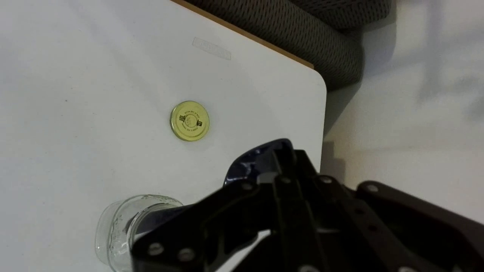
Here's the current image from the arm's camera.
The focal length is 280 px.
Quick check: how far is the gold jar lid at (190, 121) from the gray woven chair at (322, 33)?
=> Approx. 19.4 inches
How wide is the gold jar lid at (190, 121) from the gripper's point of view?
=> Approx. 2.6 inches
